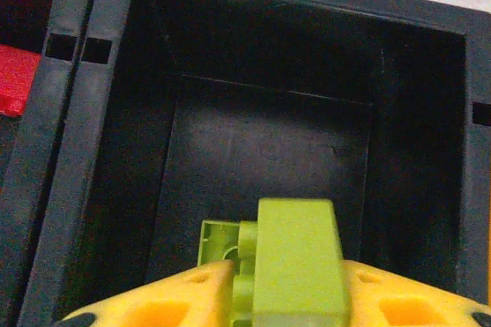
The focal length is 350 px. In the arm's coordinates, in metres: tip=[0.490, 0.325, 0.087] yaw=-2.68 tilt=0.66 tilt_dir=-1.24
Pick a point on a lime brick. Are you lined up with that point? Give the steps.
Lime brick: pixel (295, 270)
Spot straight below the gripper: (284, 277)
Offset right in the image ≈ 0.000 m
Offset up in the image ≈ 0.004 m
Image right, in the arm's axes = (cos(yaw), sin(yaw)) = (cos(-2.68), sin(-2.68)) = (-0.895, -0.445)
Image up, in the arm's axes = (-sin(yaw), cos(yaw)) = (0.445, -0.895)
Move = offset right × image right + offset up × image up = 0.000 × (-0.895, -0.445) + 0.004 × (0.445, -0.895) = (0.002, -0.004) m
New position = tip + move = (0.490, 0.325) + (0.002, -0.004) = (0.492, 0.321) m
Distance to move = √(0.002² + (-0.004)²) = 0.004 m
Lined up (within 0.02 m)? 0.004 < 0.02, so yes
